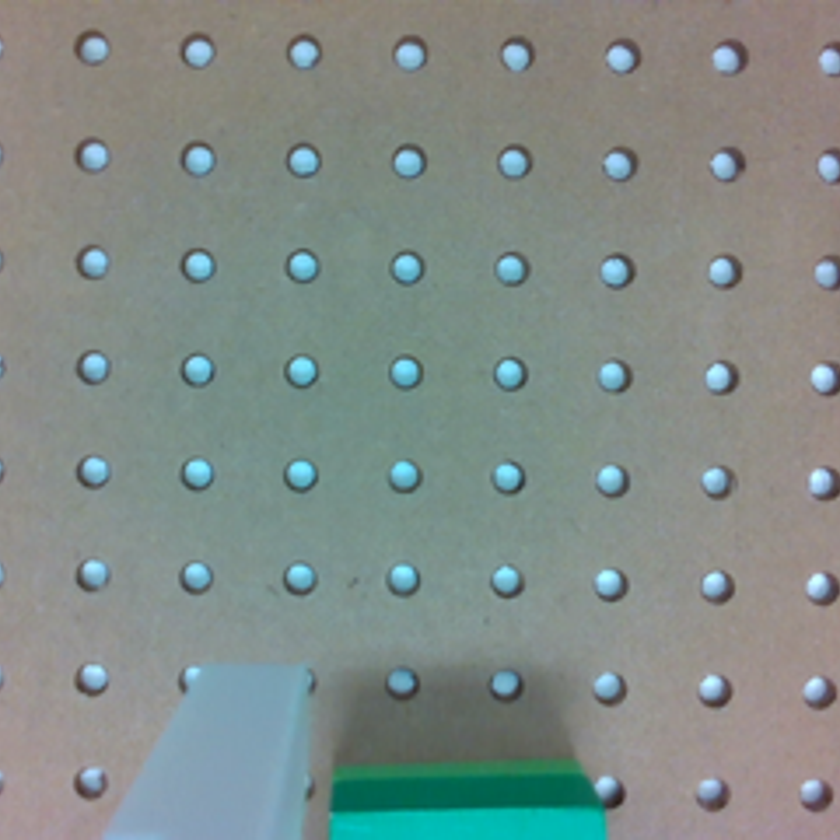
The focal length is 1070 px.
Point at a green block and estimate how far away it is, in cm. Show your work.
Pixel: (456, 803)
Edge pixels: (334, 799), (596, 799)
Span in the image = 596 - 334 = 262 px
Real span ≈ 5.8 cm
Distance from the camera = focal length × real span / span in the image = 1070 × 5.8 / 262 = 23.7 cm
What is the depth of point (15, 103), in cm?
25.9
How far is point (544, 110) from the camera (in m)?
0.258
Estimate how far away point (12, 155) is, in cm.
25.9
